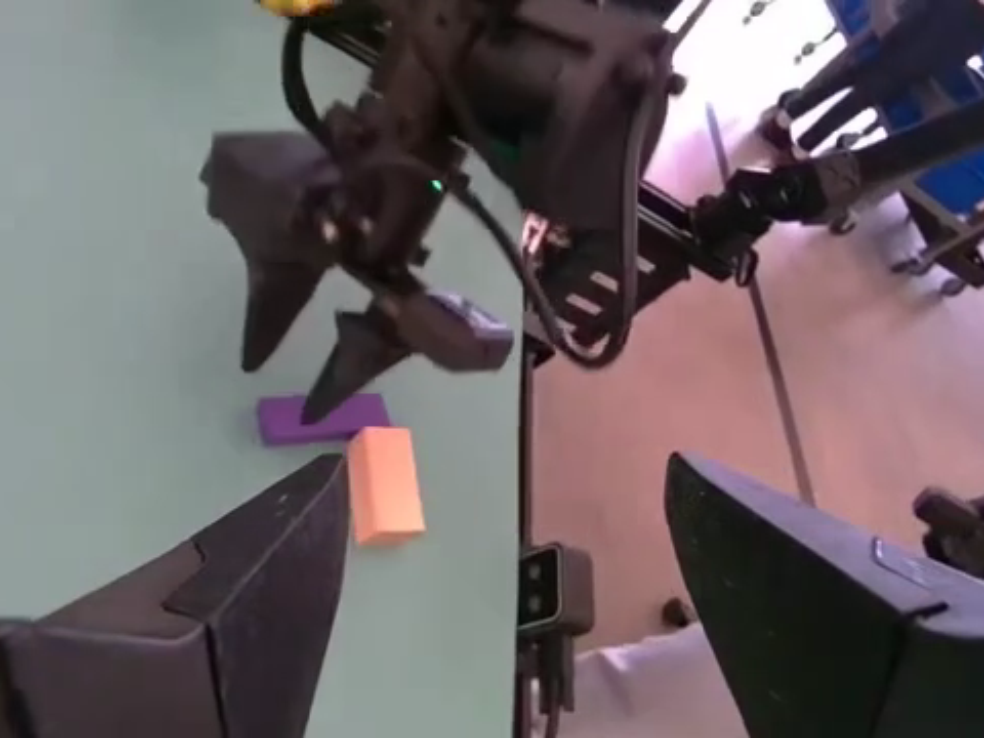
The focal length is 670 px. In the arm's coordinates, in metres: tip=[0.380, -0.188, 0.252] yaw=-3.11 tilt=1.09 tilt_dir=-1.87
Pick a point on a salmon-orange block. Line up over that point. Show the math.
Salmon-orange block: pixel (384, 472)
Where the gripper would land: (158, 722)
Offset right in the image: about 0.081 m
Offset up in the image: about 0.127 m
Image right, in the arm's axes = (cos(yaw), sin(yaw)) = (cos(-3.11), sin(-3.11)) = (-1.000, -0.032)
Image up, in the arm's axes = (-sin(yaw), cos(yaw)) = (0.032, -1.000)
Move = offset right * image right + offset up * image up = 0.081 * (-1.000, -0.032) + 0.127 * (0.032, -1.000) = (-0.077, -0.130) m
Target = tip + move = (0.380, -0.188) + (-0.077, -0.130) = (0.303, -0.318) m
Length of the move = sqrt((-0.077)^2 + (-0.130)^2) = 0.151 m
Lined up before the move (within 0.02 m)? 0.151 >= 0.02, so no
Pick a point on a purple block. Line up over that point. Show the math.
Purple block: pixel (370, 417)
Where the gripper would land: (158, 722)
Offset right in the image: about 0.075 m
Offset up in the image: about 0.169 m
Image right, in the arm's axes = (cos(yaw), sin(yaw)) = (cos(-3.11), sin(-3.11)) = (-1.000, -0.032)
Image up, in the arm's axes = (-sin(yaw), cos(yaw)) = (0.032, -1.000)
Move = offset right * image right + offset up * image up = 0.075 * (-1.000, -0.032) + 0.169 * (0.032, -1.000) = (-0.070, -0.171) m
Target = tip + move = (0.380, -0.188) + (-0.070, -0.171) = (0.310, -0.359) m
Length of the move = sqrt((-0.070)^2 + (-0.171)^2) = 0.185 m
Lined up before the move (within 0.02 m)? 0.185 >= 0.02, so no
